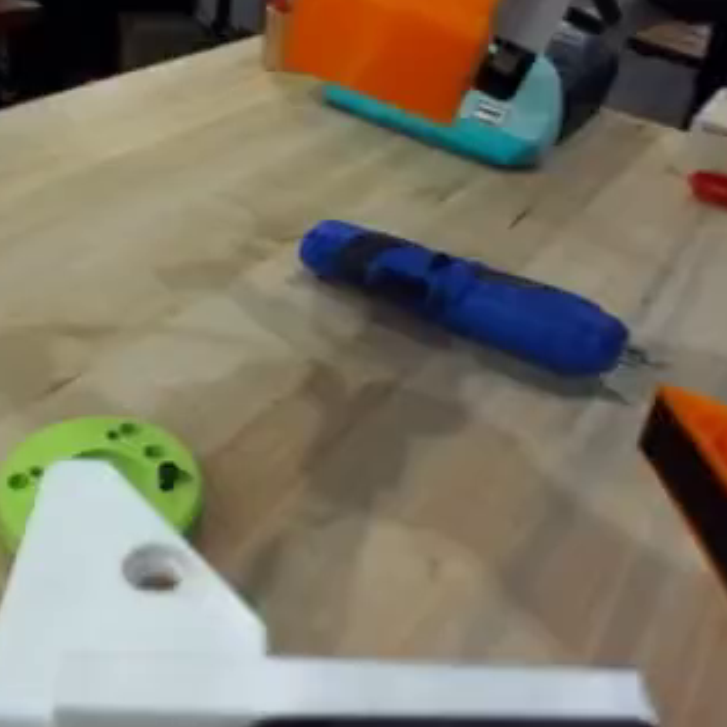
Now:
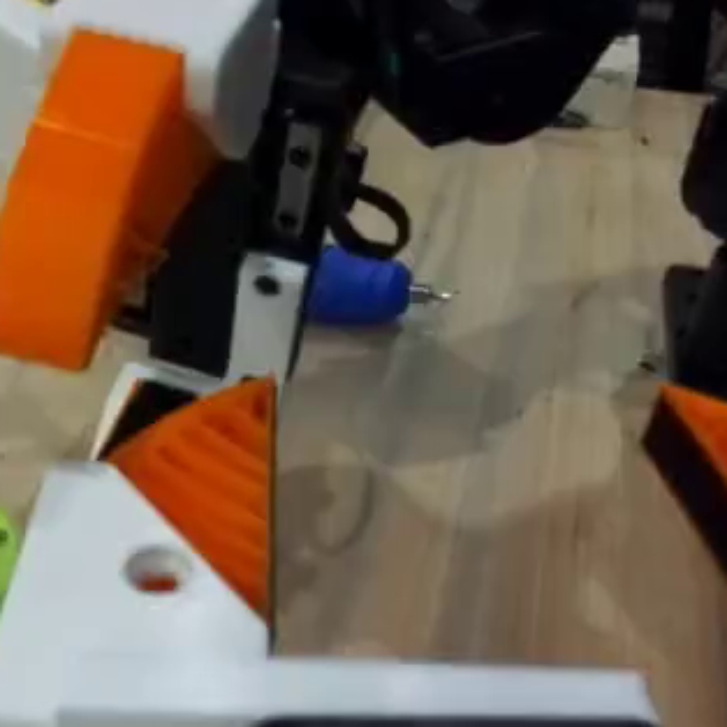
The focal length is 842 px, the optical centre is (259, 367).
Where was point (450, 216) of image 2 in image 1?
[676, 287]
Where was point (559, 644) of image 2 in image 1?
out of view
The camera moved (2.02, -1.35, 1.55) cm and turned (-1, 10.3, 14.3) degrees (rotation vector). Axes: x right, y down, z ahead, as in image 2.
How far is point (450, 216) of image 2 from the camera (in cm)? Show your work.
In image 1: (676, 287)
Lens distortion: small
With the camera's turn undone = (676, 287) rotated by (1, -10.3, -14.3) degrees = (472, 202)
Shift in x = 472 − 450 = 22 px
Pixels from centre = 472 − 259 = 213 px
Depth = (focal length × move right − pixels from centre × move ahead) / shift = (842 × 2.02 − 213 × 1.55) / 22 = (1700.84 − 330.15) / 22 = 1370.69 / 22 = 62.3 cm
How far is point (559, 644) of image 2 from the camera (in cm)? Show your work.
In image 1: out of view, so can't triangulate
Depth by eye ≈ 33.2 cm
